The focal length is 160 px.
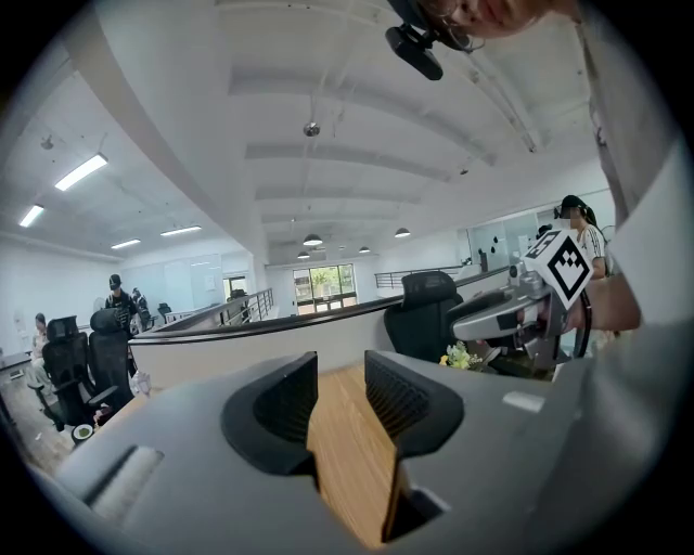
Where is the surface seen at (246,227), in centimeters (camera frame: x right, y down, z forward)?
(-221.1, -110.9, 331.8)

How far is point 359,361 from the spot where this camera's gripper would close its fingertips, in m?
0.784

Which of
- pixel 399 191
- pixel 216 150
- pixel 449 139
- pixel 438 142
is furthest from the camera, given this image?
pixel 399 191

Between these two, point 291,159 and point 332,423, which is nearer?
point 332,423

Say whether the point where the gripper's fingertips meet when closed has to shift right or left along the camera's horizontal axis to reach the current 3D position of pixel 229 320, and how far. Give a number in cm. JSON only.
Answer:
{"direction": "left", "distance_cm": 165.6}

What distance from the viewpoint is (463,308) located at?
0.215 m

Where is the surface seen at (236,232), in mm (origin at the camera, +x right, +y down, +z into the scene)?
(-1947, -789, 2617)

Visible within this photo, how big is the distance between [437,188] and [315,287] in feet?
19.422

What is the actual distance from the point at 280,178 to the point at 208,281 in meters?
3.537

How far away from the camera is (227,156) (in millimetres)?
1673

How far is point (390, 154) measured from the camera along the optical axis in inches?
128.57

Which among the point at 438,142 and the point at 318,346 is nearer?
the point at 318,346

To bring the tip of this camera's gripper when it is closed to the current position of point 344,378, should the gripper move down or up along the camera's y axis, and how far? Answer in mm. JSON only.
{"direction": "down", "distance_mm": 401}

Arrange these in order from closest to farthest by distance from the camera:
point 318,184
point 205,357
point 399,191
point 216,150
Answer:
point 205,357, point 216,150, point 318,184, point 399,191

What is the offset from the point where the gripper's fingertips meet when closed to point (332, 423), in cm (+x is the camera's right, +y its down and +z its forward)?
(-4.5, 40.6, 29.7)

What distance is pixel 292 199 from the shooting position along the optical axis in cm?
442.6

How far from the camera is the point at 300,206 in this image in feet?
16.005

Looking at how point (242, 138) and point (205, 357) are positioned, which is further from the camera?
point (242, 138)

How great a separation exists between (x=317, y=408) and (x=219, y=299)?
16.541 ft

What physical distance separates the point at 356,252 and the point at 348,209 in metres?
1.889

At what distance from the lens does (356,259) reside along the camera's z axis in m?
6.765

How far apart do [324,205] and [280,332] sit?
16.679ft

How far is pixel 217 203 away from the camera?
5.313 feet

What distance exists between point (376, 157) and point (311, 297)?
17.194 feet

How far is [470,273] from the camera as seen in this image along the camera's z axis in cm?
400.3

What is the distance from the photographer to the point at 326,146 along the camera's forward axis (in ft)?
9.301

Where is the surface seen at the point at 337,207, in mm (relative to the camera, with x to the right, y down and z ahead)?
(-223, -2333, 5335)
